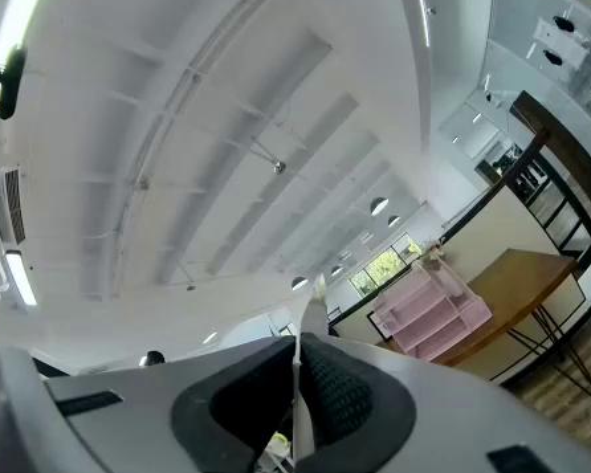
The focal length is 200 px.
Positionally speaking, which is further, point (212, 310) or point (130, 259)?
point (212, 310)

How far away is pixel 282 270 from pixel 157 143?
536.8cm

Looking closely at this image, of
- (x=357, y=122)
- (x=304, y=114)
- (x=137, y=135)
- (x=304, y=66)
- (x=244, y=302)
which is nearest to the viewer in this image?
(x=137, y=135)

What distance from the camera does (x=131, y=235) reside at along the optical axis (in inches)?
98.21

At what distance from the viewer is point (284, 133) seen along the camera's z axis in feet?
9.884

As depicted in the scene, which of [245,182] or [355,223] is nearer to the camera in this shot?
[245,182]

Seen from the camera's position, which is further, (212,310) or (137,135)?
(212,310)

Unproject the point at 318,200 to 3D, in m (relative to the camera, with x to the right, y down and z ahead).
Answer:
(0.579, -0.899, 4.932)

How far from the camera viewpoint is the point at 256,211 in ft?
13.834

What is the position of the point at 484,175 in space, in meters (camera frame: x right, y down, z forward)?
(2.237, -0.724, 1.775)

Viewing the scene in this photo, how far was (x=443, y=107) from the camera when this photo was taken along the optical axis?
2.720 metres

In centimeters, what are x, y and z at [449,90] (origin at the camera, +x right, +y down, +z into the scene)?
(272.9, -259.8, 252.0)

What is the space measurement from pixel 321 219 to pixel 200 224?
3279mm

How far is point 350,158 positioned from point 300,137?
164.6 cm

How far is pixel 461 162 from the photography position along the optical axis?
2653 mm

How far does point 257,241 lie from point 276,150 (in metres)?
2.508

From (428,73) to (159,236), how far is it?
4385 mm

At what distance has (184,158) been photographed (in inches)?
93.97

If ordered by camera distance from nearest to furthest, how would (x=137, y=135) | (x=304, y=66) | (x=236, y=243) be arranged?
(x=137, y=135), (x=304, y=66), (x=236, y=243)

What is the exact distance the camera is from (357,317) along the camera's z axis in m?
1.223

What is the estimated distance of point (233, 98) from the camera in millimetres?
2139

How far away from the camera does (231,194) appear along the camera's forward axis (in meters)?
3.449

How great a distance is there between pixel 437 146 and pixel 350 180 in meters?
2.319
